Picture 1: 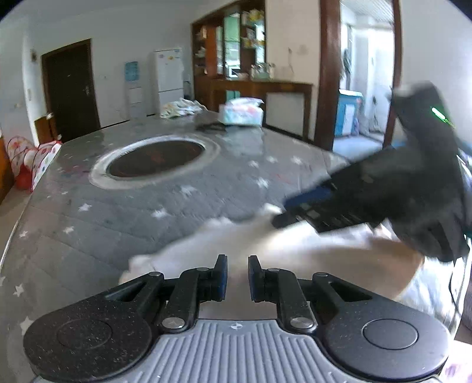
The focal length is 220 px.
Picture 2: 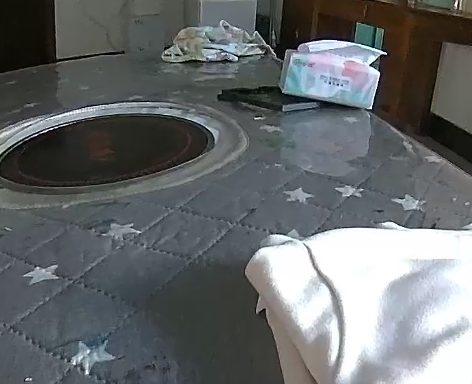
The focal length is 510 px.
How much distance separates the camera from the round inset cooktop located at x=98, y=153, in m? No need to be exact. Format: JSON {"answer_m": 0.5}
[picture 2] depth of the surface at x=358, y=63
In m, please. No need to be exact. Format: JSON {"answer_m": 0.6}
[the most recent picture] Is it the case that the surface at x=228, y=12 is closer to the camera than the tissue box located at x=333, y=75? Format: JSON {"answer": false}
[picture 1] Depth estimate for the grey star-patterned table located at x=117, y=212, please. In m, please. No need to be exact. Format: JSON {"answer_m": 0.3}
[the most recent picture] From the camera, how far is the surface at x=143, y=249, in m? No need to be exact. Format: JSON {"answer_m": 0.3}
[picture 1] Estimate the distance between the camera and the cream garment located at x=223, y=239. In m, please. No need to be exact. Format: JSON {"answer_m": 0.2}
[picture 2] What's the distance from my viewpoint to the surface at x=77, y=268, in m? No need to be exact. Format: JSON {"answer_m": 0.3}
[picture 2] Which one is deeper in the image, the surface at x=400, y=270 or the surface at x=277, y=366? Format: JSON {"answer": "surface at x=400, y=270"}
